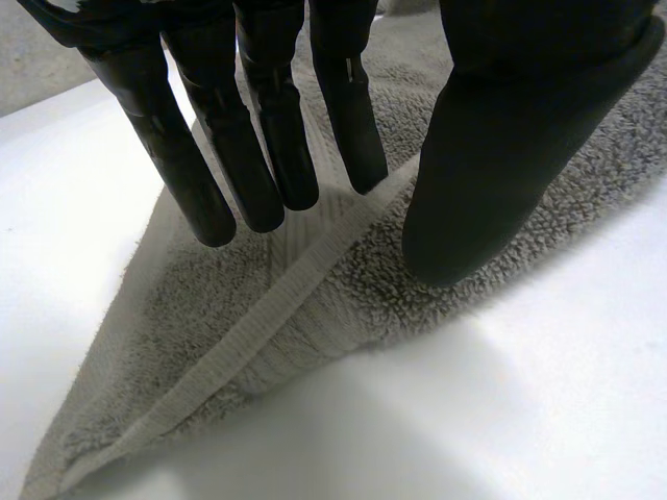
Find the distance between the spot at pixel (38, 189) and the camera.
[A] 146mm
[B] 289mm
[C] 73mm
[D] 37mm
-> B
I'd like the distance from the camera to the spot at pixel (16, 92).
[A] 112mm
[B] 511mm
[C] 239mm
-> B
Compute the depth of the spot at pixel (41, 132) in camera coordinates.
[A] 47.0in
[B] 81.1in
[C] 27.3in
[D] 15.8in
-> D
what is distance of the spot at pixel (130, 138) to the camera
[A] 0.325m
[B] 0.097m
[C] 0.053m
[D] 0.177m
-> A
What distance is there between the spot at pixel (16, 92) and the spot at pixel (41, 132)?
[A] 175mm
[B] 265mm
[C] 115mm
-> A
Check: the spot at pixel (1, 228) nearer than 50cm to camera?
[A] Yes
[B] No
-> A
